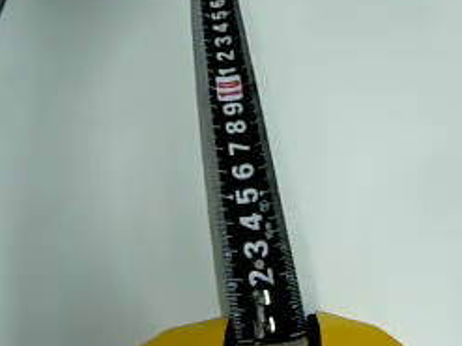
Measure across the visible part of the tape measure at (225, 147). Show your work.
Physical size ≈ 2.6 cm
Edges: (204, 152), (266, 139)
Size in pixels = √((266 − 204)² + (152 − 139)²) = 63 px
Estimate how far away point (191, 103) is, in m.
0.181
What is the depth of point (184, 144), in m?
0.169
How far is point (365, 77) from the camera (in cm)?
18.3
